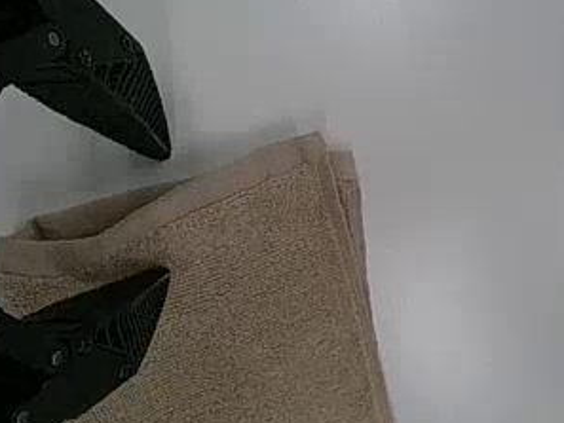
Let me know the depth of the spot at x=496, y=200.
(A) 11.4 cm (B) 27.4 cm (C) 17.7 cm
(B)
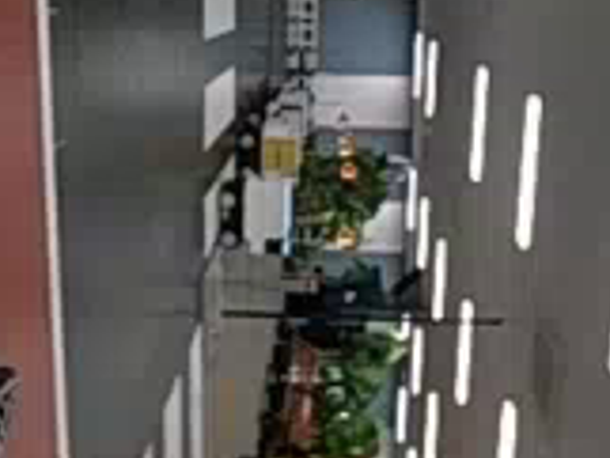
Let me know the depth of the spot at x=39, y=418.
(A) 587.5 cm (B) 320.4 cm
(B)
